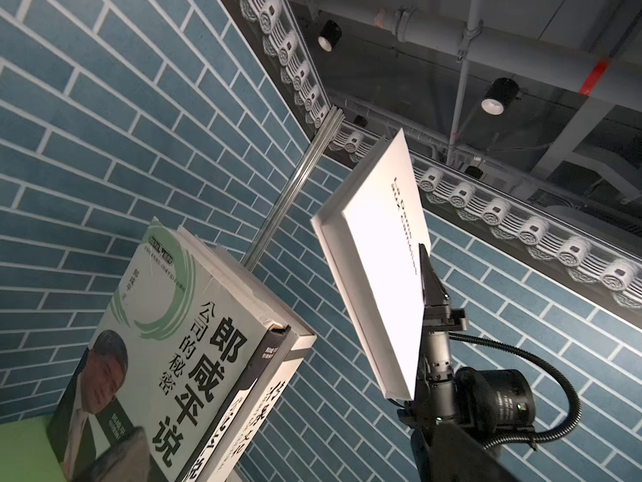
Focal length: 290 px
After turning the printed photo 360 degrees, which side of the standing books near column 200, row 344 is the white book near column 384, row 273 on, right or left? right
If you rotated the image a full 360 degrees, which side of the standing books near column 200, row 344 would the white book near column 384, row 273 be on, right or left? right
